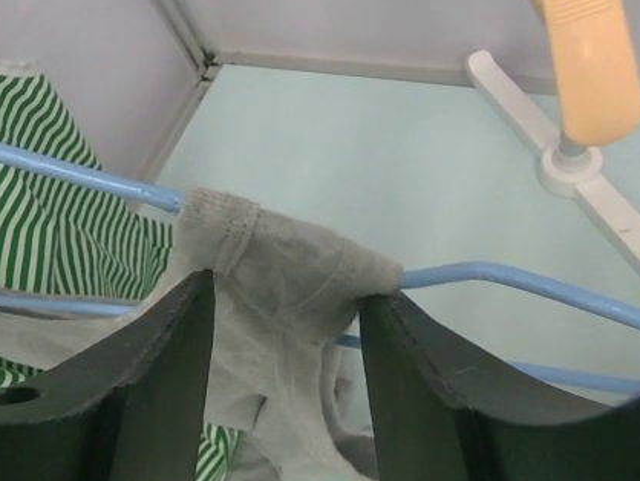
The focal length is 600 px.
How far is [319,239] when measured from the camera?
0.424ft

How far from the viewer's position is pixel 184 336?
0.374 ft

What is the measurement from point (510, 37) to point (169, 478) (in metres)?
0.671

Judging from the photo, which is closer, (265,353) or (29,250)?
(265,353)

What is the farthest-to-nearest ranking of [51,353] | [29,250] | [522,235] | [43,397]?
[522,235] → [29,250] → [51,353] → [43,397]

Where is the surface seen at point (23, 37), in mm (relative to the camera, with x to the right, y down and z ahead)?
(-329, -225, 638)

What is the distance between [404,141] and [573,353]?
0.297 metres

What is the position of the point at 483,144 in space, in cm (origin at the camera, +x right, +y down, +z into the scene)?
(18.0, -10.6, 67.0)

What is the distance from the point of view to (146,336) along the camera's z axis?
0.333 ft

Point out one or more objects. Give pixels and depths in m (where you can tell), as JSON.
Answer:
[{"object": "blue wire", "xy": [528, 285]}, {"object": "grey strap", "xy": [291, 270], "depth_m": 0.135}]

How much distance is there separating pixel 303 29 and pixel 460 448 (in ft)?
2.549

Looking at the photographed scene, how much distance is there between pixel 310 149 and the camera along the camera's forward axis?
734 millimetres

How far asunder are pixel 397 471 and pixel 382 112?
65.7 cm

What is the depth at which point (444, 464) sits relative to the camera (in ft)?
0.250

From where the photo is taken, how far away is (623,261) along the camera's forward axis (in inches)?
22.19

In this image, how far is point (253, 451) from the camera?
0.549m

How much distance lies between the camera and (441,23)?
69.0 centimetres

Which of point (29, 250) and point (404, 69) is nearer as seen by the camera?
point (29, 250)
